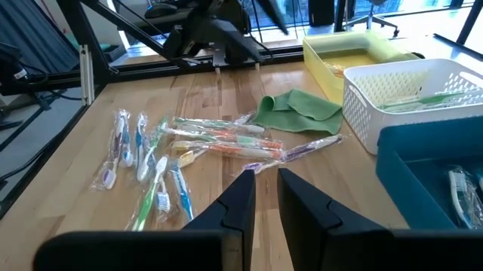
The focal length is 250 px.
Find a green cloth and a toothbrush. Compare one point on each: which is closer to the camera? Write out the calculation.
Green cloth: at (296, 111), depth ≈ 47.0 cm
Toothbrush: at (153, 185), depth ≈ 35.0 cm
Depths: 35.0 < 47.0
Closer to the camera: toothbrush
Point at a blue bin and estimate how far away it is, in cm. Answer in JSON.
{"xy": [423, 147], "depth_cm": 34.5}
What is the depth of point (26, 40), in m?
2.229
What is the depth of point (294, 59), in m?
0.668
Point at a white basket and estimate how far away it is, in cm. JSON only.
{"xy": [383, 82], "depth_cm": 44.0}
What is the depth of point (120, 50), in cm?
312.7
